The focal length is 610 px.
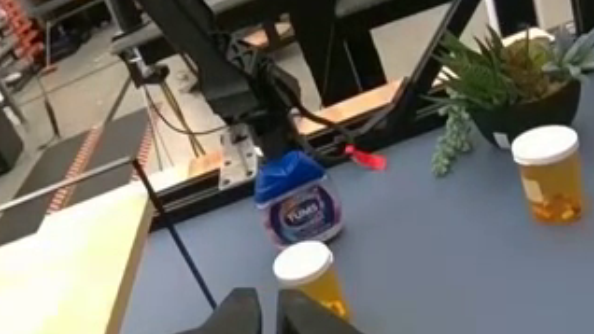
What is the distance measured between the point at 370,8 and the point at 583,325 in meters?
0.75

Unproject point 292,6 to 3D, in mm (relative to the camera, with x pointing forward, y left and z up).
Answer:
(1099, 13, 282)

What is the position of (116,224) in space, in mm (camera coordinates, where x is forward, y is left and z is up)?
(441, 136, -44)

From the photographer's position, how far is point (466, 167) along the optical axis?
61.6 cm

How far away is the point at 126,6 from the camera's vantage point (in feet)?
3.60

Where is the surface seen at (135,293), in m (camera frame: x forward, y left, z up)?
(0.623, 0.173, -0.136)

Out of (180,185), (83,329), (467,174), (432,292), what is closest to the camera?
(83,329)

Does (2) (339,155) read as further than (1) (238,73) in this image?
Yes

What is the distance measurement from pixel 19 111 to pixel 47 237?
428.5 centimetres

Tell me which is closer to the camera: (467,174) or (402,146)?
(467,174)

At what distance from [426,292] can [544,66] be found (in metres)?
0.23

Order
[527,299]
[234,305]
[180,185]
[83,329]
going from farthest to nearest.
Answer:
[180,185]
[527,299]
[83,329]
[234,305]

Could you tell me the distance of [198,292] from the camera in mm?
584

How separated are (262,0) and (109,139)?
2.59 meters

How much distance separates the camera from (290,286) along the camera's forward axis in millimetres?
452

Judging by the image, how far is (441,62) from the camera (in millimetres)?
629

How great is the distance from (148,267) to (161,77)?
64.5 cm

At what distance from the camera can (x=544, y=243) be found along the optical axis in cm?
48.7

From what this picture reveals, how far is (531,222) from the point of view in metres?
0.51

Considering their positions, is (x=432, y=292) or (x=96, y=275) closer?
(x=96, y=275)

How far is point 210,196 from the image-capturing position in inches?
28.60

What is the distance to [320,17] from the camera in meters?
1.11

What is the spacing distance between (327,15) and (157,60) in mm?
343
